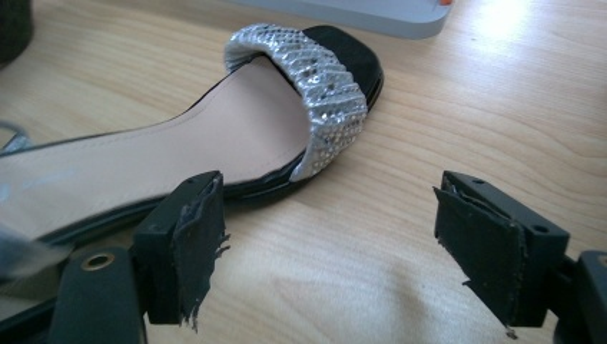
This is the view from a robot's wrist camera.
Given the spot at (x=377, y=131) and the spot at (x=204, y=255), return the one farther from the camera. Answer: the spot at (x=377, y=131)
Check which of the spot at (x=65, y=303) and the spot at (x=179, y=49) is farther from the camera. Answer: the spot at (x=179, y=49)
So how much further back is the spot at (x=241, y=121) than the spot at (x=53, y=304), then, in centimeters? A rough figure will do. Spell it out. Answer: ten centimetres
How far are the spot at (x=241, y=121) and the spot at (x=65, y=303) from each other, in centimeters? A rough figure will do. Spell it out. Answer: twelve centimetres
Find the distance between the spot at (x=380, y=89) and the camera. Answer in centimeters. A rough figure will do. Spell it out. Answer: seventeen centimetres
